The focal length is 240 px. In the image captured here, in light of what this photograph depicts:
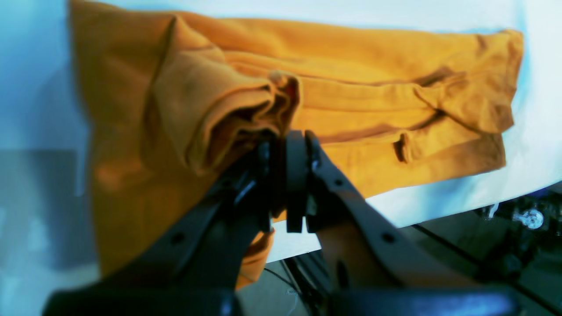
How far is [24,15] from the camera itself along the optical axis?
120mm

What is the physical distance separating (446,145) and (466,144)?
0.05 m

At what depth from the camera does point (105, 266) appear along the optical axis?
15.6 centimetres

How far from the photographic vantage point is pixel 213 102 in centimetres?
10.6

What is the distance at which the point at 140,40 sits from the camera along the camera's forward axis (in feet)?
0.45

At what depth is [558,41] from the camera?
1.197 feet

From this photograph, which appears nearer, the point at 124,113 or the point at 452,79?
the point at 124,113

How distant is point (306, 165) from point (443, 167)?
10.89 inches

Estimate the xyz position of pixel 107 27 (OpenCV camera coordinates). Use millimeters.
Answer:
(-101, -76, 134)

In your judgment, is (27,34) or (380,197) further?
(380,197)

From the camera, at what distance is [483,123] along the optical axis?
0.909ft

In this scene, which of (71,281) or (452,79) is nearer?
(71,281)

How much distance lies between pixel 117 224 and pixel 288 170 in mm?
128

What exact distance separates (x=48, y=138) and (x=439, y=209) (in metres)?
0.41

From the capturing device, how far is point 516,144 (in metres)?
0.38

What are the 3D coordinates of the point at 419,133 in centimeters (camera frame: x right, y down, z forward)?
(14.0, -2.9, 24.9)

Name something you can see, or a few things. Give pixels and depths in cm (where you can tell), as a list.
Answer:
- t-shirt (351, 87): 20.5 cm
- table (536, 145)

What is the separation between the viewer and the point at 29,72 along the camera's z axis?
0.414 feet
